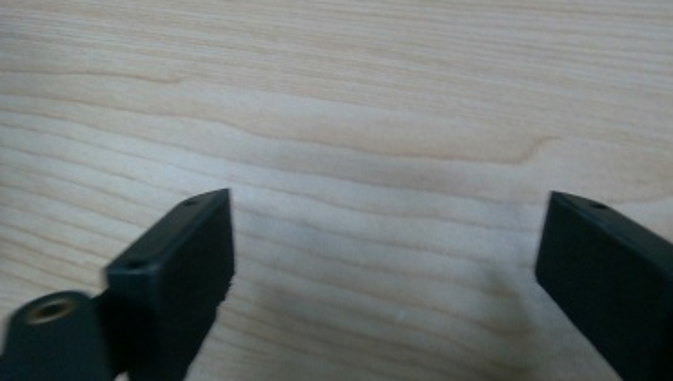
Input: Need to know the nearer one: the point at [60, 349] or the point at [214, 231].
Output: The point at [60, 349]
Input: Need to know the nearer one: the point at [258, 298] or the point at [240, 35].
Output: The point at [258, 298]
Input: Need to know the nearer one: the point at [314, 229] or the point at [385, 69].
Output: The point at [314, 229]
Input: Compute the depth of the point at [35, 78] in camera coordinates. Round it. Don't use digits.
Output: Six inches
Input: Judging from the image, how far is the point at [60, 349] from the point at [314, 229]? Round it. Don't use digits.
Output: Three inches
